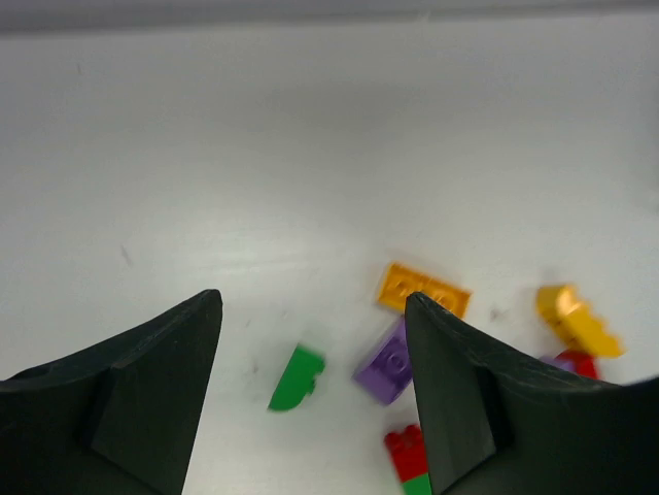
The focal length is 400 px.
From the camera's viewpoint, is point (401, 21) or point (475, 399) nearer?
point (475, 399)

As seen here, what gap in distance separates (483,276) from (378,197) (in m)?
0.109

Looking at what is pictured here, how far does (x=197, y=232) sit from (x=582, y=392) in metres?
0.315

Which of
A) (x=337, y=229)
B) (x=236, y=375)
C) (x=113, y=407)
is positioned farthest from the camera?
(x=337, y=229)

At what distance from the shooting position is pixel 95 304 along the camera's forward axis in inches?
12.48

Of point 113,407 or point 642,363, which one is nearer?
point 113,407

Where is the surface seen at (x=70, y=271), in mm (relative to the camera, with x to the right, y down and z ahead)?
(-205, 14, 321)

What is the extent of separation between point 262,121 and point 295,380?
215mm

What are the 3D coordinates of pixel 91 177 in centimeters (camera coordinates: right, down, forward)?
(-19.6, -6.4, 33.4)

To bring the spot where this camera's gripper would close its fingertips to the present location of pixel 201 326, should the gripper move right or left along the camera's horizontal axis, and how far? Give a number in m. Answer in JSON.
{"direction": "left", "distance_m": 0.033}

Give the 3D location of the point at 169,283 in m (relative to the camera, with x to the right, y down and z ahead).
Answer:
(-0.125, 0.023, 0.322)

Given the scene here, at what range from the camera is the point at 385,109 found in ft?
1.155

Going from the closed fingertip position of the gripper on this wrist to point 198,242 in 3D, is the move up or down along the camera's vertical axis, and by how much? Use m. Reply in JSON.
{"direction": "up", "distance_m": 0.026}

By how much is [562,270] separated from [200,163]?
318 mm

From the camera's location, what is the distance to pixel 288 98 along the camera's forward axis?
351 millimetres

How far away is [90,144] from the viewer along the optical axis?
338 mm

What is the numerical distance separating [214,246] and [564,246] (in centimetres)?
29.3

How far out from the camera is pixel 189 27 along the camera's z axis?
14.31 inches

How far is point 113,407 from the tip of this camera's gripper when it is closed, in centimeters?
8.3

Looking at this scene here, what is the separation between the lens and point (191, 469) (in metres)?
0.300

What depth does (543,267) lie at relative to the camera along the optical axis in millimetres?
335

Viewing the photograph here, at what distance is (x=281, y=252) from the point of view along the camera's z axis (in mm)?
329

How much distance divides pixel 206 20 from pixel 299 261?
0.770 feet

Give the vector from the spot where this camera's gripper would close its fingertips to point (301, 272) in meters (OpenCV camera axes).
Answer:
(-0.014, -0.002, 0.177)

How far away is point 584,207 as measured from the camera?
1.130 ft

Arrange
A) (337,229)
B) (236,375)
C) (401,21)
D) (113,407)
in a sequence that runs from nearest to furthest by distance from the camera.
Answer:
(113,407), (236,375), (337,229), (401,21)

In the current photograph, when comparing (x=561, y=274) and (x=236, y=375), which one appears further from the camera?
(x=561, y=274)
